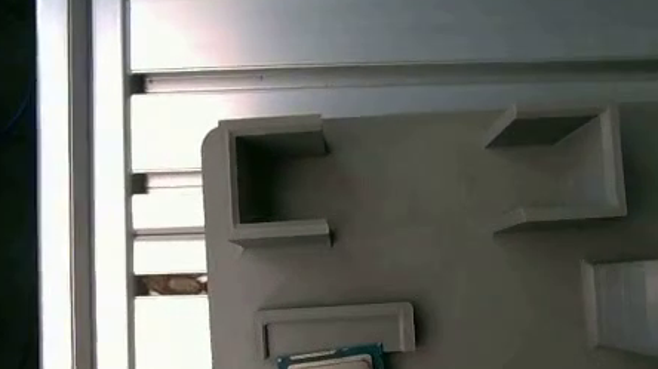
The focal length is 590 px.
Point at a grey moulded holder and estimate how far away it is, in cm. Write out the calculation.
Location: (578, 140)
Edge pixels: (548, 108), (562, 225)
Size in the image = √((562 − 548)² + (225 − 108)²) = 118 px
Physical size ≈ 3.7 cm
Distance from the camera = focal length × physical size / size in the image = 590 × 3.7 / 118 = 18.5 cm
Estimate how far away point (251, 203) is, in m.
0.202
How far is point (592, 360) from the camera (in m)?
0.220
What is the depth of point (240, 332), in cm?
22.0
